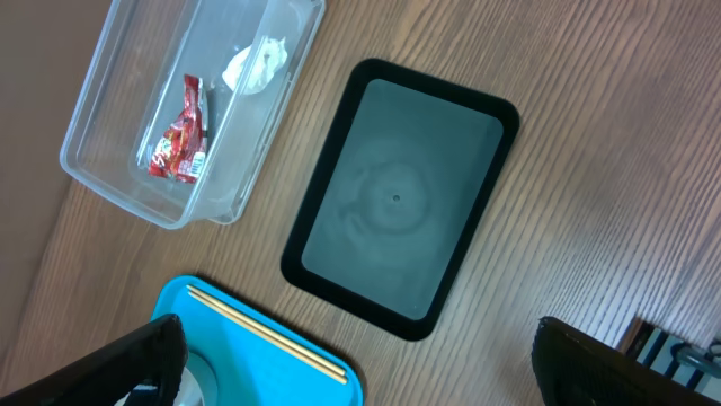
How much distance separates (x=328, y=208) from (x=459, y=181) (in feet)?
0.517

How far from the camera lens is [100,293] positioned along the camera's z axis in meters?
0.535

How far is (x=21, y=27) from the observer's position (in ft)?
1.370

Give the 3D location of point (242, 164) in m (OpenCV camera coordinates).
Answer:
(-0.141, -0.046, 0.451)

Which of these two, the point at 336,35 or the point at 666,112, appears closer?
the point at 666,112

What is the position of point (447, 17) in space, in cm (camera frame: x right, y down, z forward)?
(10.3, -21.1, 41.6)

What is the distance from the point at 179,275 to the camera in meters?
0.503

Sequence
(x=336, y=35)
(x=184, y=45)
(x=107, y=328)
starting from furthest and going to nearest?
(x=107, y=328) → (x=184, y=45) → (x=336, y=35)

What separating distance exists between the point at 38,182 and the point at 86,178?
0.571 ft

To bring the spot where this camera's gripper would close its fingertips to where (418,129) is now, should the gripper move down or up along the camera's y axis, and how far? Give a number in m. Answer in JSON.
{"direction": "up", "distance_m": 0.119}

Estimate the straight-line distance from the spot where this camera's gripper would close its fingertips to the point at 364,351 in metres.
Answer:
0.377

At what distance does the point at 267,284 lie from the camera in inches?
18.56

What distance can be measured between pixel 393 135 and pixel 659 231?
0.293 metres

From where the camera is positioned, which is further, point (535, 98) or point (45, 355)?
point (45, 355)

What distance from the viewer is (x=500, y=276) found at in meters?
0.405

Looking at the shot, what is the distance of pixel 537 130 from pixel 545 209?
8.6 centimetres

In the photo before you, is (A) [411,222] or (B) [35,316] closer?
(A) [411,222]

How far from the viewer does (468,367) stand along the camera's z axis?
41.4cm

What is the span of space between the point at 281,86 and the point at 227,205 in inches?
6.46

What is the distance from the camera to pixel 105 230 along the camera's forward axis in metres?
0.532

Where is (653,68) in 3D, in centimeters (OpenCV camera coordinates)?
(30.2, -13.6, 36.9)

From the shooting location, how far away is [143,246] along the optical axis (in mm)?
516

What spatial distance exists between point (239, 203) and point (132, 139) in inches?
6.87

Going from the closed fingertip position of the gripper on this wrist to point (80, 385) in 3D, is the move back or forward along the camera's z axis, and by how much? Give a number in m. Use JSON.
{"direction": "back", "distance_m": 0.034}

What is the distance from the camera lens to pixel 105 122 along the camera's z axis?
42.9 centimetres

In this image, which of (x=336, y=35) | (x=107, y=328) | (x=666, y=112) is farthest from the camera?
(x=107, y=328)

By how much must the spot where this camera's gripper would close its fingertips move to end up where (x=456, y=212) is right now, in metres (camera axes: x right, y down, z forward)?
(0.113, -0.022, 0.319)
